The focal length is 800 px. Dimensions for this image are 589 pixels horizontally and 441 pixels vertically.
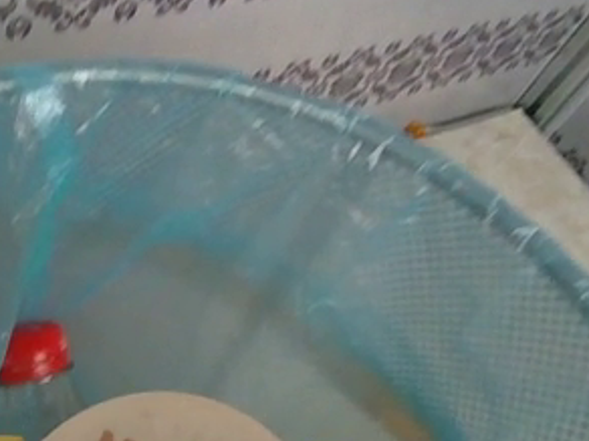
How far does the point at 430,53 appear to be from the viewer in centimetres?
63.7

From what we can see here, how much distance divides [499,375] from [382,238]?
0.178ft

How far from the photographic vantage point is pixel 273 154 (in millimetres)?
258

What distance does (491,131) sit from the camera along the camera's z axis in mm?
744

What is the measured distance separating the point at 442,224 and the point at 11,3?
22.7 centimetres

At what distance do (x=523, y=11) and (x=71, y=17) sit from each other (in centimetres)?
40.9

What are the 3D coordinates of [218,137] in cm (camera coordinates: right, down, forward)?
(-2.4, -2.6, 25.3)

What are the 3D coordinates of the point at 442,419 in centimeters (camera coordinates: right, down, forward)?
(4.9, 6.7, 28.0)

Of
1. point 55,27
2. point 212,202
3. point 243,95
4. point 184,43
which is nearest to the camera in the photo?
point 243,95

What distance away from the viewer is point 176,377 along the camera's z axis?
0.992ft

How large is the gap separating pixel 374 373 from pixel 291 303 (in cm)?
3.7

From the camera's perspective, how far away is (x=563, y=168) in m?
0.75

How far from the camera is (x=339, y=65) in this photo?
22.66 inches

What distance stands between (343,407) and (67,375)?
10.2cm

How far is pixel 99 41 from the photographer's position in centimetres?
41.2

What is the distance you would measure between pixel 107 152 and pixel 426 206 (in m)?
0.10

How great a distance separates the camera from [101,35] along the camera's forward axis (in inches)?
16.07

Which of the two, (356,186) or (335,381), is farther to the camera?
(335,381)

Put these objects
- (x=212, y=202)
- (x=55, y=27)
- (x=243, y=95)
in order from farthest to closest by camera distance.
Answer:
1. (x=55, y=27)
2. (x=212, y=202)
3. (x=243, y=95)

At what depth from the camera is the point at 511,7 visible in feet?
2.13

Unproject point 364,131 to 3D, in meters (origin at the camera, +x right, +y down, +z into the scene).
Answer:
(0.021, -0.028, 0.252)

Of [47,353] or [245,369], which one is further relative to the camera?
[245,369]
